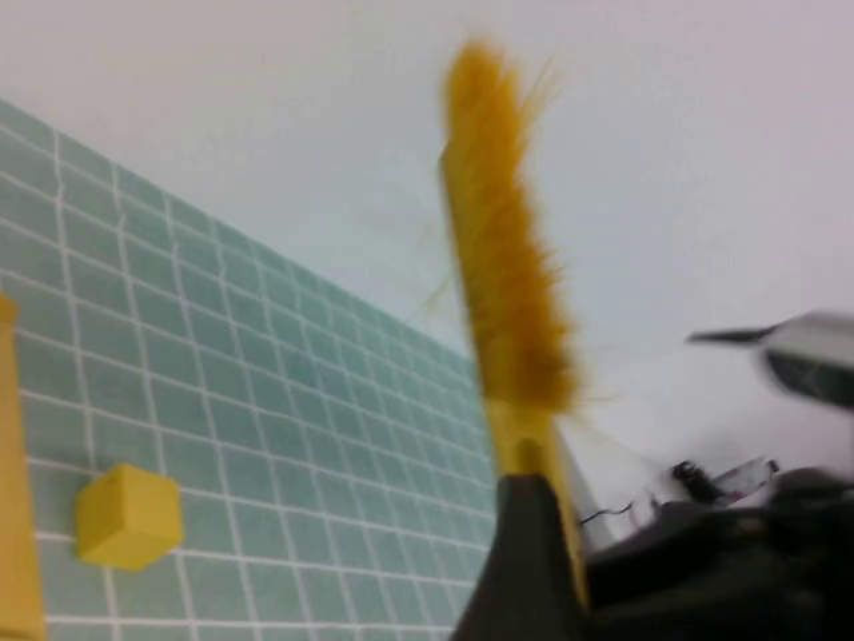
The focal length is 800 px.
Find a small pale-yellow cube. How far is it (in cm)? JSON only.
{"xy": [128, 510], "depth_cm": 39.7}
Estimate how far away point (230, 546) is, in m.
0.51
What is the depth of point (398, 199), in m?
0.79
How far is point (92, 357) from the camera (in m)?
0.50
